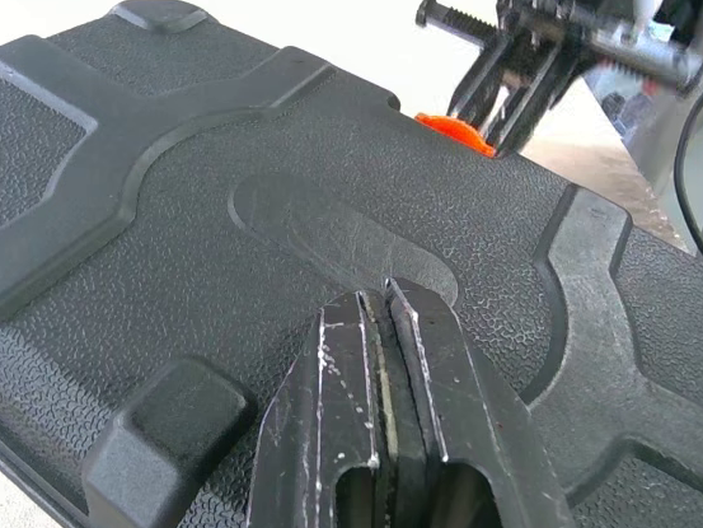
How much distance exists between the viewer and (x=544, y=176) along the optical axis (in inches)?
6.72

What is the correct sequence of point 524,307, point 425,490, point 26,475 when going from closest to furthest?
point 425,490 → point 26,475 → point 524,307

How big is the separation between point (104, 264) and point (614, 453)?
0.387 feet

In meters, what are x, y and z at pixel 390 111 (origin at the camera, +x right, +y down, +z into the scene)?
(0.014, -0.054, 0.180)

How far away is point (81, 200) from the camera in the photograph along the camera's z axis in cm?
12.6

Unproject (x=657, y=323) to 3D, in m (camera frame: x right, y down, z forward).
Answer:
(0.078, 0.015, 0.131)

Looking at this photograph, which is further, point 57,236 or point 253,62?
point 253,62

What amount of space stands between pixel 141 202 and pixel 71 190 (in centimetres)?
1.8

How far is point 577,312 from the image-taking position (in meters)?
0.125

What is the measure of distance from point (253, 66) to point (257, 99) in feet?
0.050

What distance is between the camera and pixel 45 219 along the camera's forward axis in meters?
0.119

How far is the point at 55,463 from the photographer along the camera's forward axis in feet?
0.309

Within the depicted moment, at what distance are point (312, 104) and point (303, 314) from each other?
0.286ft

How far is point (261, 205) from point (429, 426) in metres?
0.090

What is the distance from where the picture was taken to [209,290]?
0.374 ft

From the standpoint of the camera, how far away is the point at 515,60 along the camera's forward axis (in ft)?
0.646

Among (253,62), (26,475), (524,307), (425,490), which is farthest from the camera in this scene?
(253,62)

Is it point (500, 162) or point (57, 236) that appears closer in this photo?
point (57, 236)

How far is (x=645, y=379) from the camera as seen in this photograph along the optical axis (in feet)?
0.381

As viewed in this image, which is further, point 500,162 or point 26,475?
point 500,162

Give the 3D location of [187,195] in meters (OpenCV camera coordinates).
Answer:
(-0.044, -0.019, 0.135)

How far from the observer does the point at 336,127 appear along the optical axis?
16.6cm
